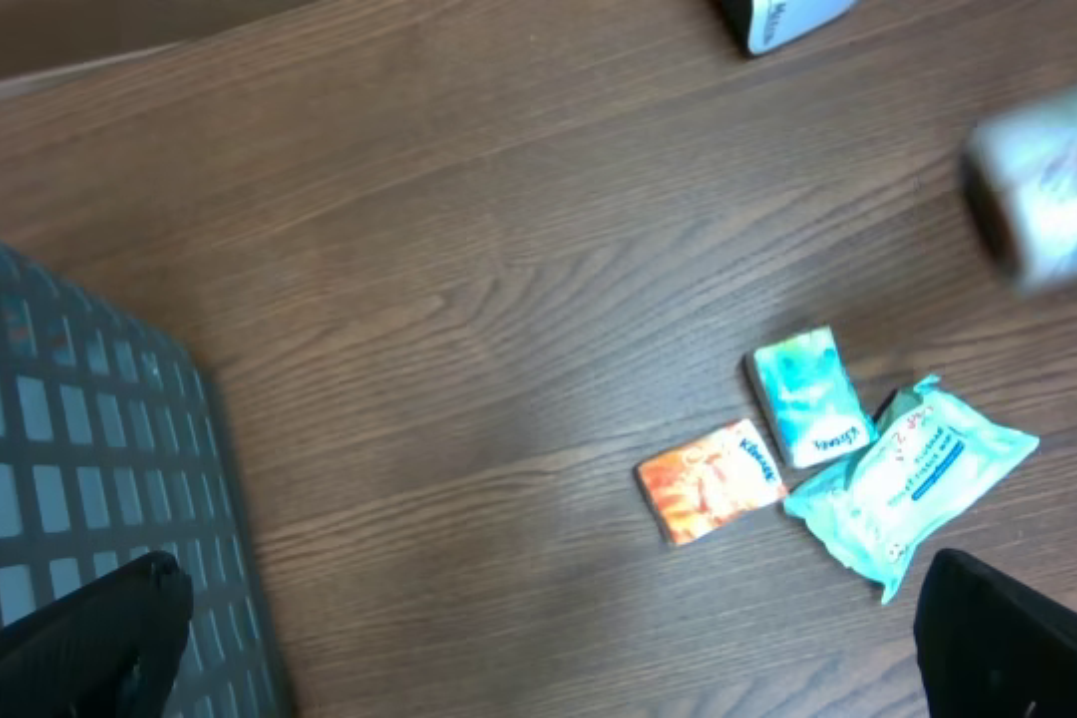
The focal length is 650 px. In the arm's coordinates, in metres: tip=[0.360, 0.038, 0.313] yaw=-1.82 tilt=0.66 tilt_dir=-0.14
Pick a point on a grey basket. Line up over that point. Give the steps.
Grey basket: pixel (62, 457)
Going straight down, the gripper lands at: (573, 513)
Gap right in the picture: about -0.198 m
Gap up in the picture: about 0.025 m
Picture right, in the arm's axes = (cos(yaw), sin(yaw)) = (cos(-1.82), sin(-1.82)) = (-0.247, -0.969)
Picture up, in the arm's axes = (-sin(yaw), cos(yaw)) = (0.969, -0.247)
Move = gap right * picture right + gap up * picture up = -0.198 * (-0.247, -0.969) + 0.025 * (0.969, -0.247) = (0.073, 0.186) m
New position = tip + move = (0.360, 0.038) + (0.073, 0.186) = (0.433, 0.224) m
Distance to move = sqrt(0.073^2 + 0.186^2) = 0.200 m
Lined up before the move (within 0.02 m)? 0.200 >= 0.02, so no
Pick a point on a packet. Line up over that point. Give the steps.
Packet: pixel (896, 489)
Going straight down, the gripper lands at: (573, 513)
Gap right in the picture: about 0.185 m
Gap up in the picture: about 0.015 m
Picture right, in the arm's axes = (cos(yaw), sin(yaw)) = (cos(-1.82), sin(-1.82)) = (-0.247, -0.969)
Picture up, in the arm's axes = (-sin(yaw), cos(yaw)) = (0.969, -0.247)
Move = gap right * picture right + gap up * picture up = 0.185 * (-0.247, -0.969) + 0.015 * (0.969, -0.247) = (-0.031, -0.183) m
New position = tip + move = (0.360, 0.038) + (-0.031, -0.183) = (0.329, -0.145) m
Distance to move = sqrt((-0.031)^2 + (-0.183)^2) = 0.186 m
Lined up before the move (within 0.02 m)? 0.186 >= 0.02, so no
